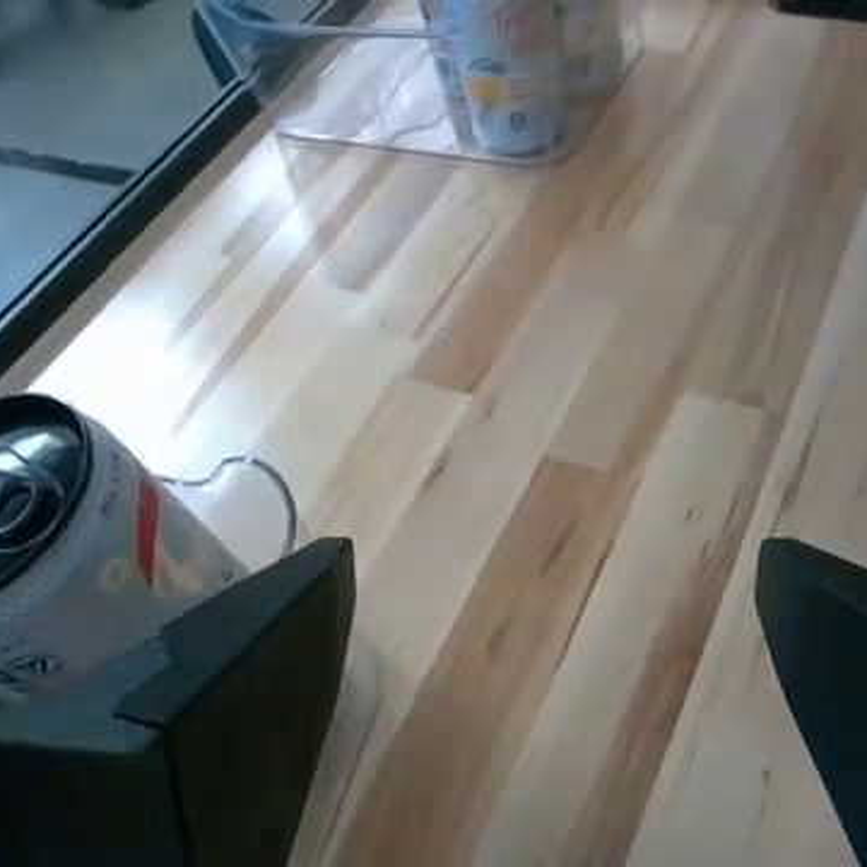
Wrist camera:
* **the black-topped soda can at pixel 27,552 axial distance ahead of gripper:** 0.04 meters
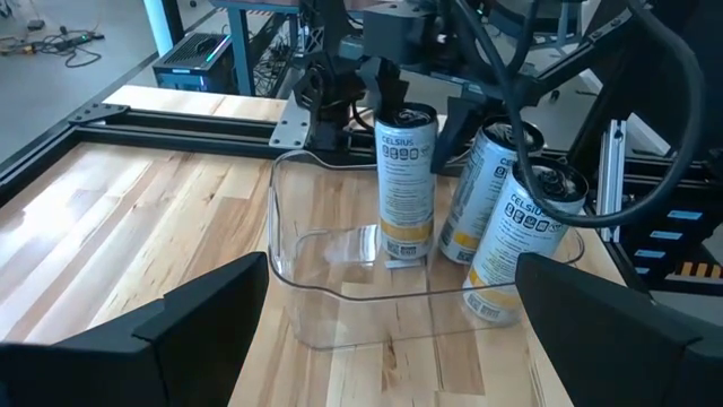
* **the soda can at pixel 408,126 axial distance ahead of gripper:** 0.21 meters
